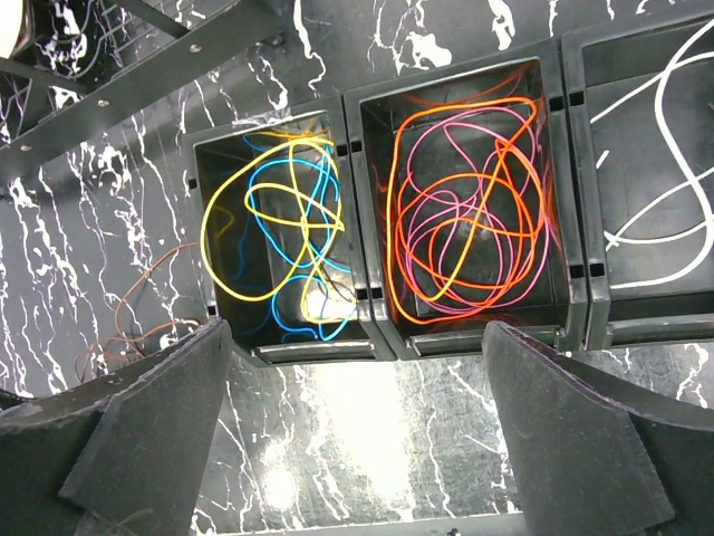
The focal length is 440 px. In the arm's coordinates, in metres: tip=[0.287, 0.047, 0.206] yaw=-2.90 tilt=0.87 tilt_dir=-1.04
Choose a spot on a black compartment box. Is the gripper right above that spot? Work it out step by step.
Black compartment box: at (551, 313)
Spot straight below the gripper: (441, 285)
Offset right in the image ≈ 0.075 m
Offset up in the image ≈ -0.016 m
Image right, in the arm's axes = (cos(yaw), sin(yaw)) = (cos(-2.90), sin(-2.90)) = (-0.971, -0.239)
Image up, in the arm's axes = (-sin(yaw), cos(yaw)) = (0.239, -0.971)
Move = offset right · image right + offset up · image up = 0.075 · (-0.971, -0.239) + (-0.016) · (0.239, -0.971) = (-0.077, -0.002) m
Target = tip + move = (0.287, 0.047) + (-0.077, -0.002) = (0.210, 0.045) m
Distance to move = √((-0.077)² + (-0.002)²) = 0.077 m
Lined up (within 0.02 m)? 0.077 ≥ 0.02, so no
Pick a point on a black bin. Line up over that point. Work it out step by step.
Black bin: at (276, 332)
Spot straight below the gripper: (441, 285)
Offset right in the image ≈ -0.134 m
Offset up in the image ≈ -0.040 m
Image right, in the arm's axes = (cos(yaw), sin(yaw)) = (cos(-2.90), sin(-2.90)) = (-0.971, -0.239)
Image up, in the arm's axes = (-sin(yaw), cos(yaw)) = (0.239, -0.971)
Move = offset right · image right + offset up · image up = -0.134 · (-0.971, -0.239) + (-0.040) · (0.239, -0.971) = (0.121, 0.071) m
Target = tip + move = (0.287, 0.047) + (0.121, 0.071) = (0.408, 0.118) m
Distance to move = √(0.121² + 0.071²) = 0.140 m
Lined up already (within 0.02 m)? 0.140 ≥ 0.02, so no
